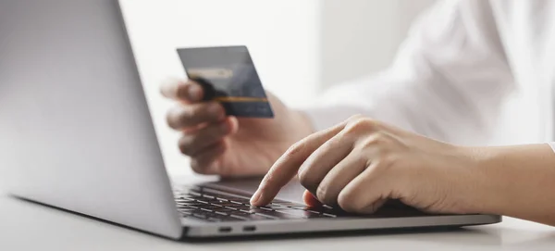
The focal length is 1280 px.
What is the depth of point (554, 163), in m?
0.705
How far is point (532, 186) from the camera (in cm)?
69.4
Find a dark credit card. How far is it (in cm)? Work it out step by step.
Location: (228, 79)
Edge pixels: (183, 48), (273, 115)
Size in pixels = √((273 − 183)² + (115 − 48)²) = 112 px
Physical size ≈ 8.3 cm
Depth = focal length × physical size / size in pixels = 1280 × 8.3 / 112 = 94.9 cm
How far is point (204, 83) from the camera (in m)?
0.993
